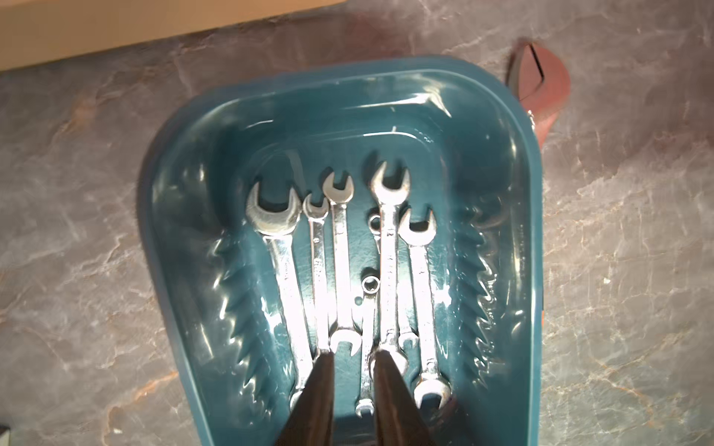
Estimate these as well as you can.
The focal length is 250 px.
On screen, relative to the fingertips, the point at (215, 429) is lower.
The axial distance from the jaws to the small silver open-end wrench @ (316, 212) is 9 cm.
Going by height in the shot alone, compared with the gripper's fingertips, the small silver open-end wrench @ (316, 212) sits higher.
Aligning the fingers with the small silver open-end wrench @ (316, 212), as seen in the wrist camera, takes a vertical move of 2 cm up.
